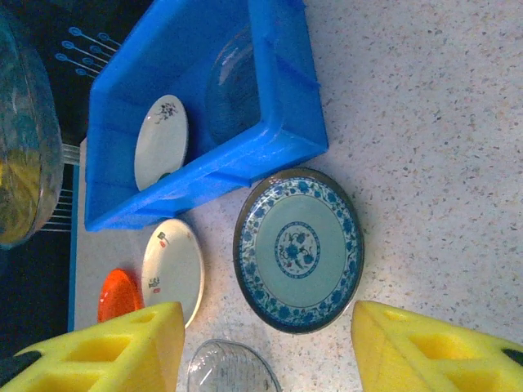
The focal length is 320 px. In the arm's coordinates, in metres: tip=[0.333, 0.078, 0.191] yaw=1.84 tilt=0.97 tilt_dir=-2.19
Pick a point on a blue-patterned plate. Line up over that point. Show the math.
Blue-patterned plate: pixel (299, 246)
Where the gripper would land: (442, 291)
Offset right in the image ≈ -0.118 m
Offset up in the image ≈ 0.040 m
Image right, in the arm's axes = (cos(yaw), sin(yaw)) = (cos(1.84), sin(1.84)) = (-0.266, 0.964)
Image up, in the arm's axes = (-sin(yaw), cos(yaw)) = (-0.964, -0.266)
Move = offset right × image right + offset up × image up = -0.118 × (-0.266, 0.964) + 0.040 × (-0.964, -0.266) = (-0.007, -0.124) m
New position = tip + move = (0.333, 0.078) + (-0.007, -0.124) = (0.326, -0.046) m
Length of the move = √((-0.007)² + (-0.124)²) = 0.124 m
Lined up before moving (within 0.02 m)? 0.124 ≥ 0.02, so no
